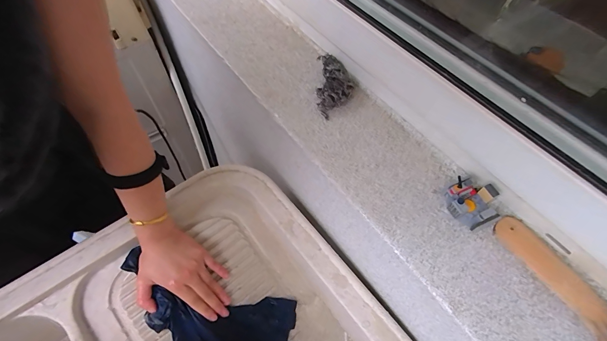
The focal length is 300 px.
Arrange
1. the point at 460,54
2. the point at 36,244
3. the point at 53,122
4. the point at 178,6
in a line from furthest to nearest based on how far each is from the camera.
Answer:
1. the point at 178,6
2. the point at 36,244
3. the point at 460,54
4. the point at 53,122

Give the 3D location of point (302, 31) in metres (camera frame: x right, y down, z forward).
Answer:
(-0.001, -0.239, 0.516)

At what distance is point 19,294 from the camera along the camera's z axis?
1.372ft

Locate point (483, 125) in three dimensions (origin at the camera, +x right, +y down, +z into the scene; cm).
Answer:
(19.3, -4.8, 32.3)

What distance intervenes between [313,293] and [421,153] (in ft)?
0.97

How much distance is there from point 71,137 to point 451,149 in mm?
513

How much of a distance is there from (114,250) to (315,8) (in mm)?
478

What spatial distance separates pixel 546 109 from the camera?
0.31 m

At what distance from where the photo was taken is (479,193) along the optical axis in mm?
365

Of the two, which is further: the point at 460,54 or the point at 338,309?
the point at 338,309

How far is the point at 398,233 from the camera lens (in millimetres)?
355

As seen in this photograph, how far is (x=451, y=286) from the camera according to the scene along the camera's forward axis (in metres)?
0.33

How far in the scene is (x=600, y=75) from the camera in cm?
123.2

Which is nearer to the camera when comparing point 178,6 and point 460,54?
point 460,54

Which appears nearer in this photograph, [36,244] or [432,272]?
[432,272]

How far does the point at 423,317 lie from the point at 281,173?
0.32 m

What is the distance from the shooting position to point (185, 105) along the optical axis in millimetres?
858

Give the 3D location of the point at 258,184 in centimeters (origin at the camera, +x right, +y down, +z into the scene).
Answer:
(-7.9, 2.5, 53.3)

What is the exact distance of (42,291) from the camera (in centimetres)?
43.2

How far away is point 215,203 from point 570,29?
1520mm

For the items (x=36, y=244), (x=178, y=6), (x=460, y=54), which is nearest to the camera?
(x=460, y=54)

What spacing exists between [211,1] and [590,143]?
0.62 metres

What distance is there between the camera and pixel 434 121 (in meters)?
0.38
